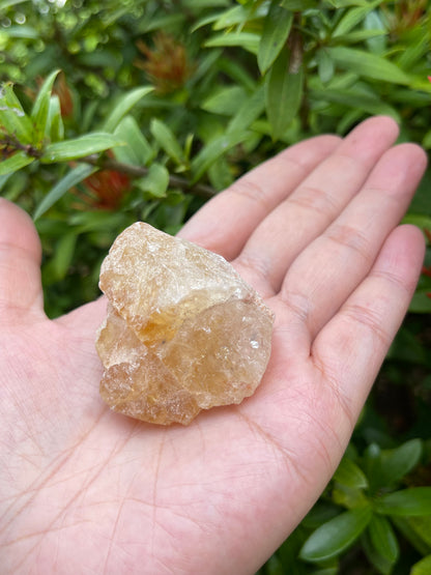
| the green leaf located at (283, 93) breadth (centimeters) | 1.8 |
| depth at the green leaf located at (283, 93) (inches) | 15.9 |
